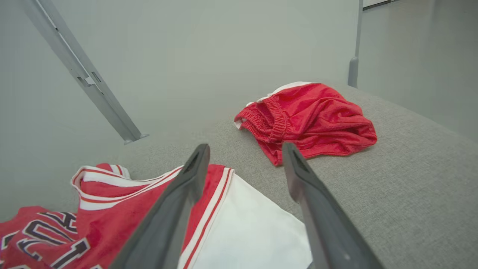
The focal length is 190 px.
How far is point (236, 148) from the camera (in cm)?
29.6
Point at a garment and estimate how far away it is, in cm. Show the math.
Location: (304, 116)
Opposite edges: (247, 129), (362, 112)
Apparent size = sqrt((362 - 247)**2 + (129 - 112)**2) = 116 px
Real size ~ 15.9 cm
Depth = focal length * real size / apparent size = 190 * 15.9 / 116 = 26.0 cm
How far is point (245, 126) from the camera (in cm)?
29.8
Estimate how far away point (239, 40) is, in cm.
64.4
